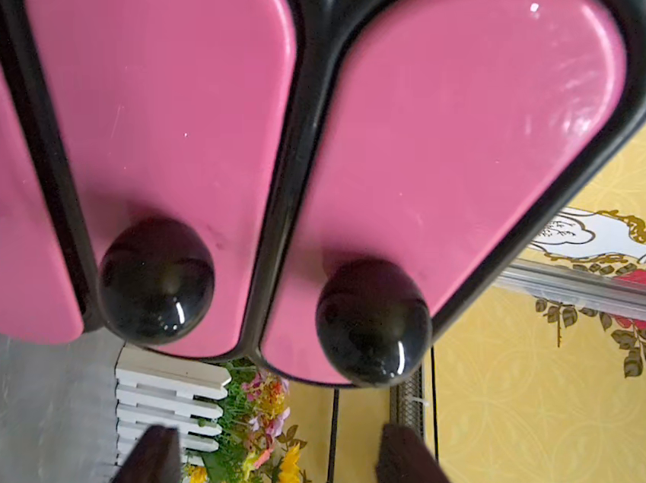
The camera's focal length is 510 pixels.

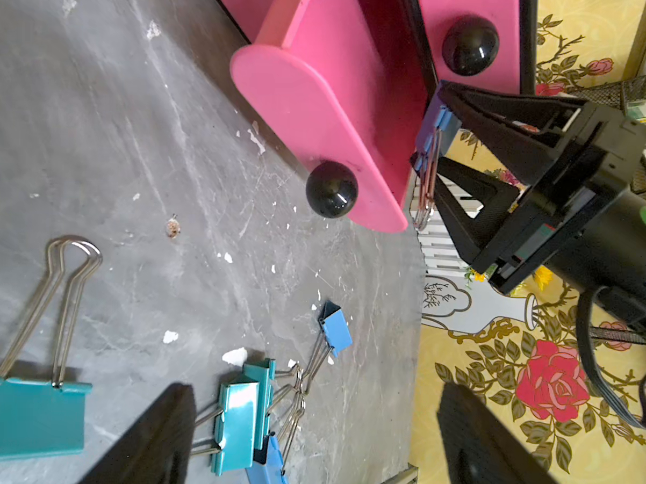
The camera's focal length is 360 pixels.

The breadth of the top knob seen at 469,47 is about 2.9 cm.
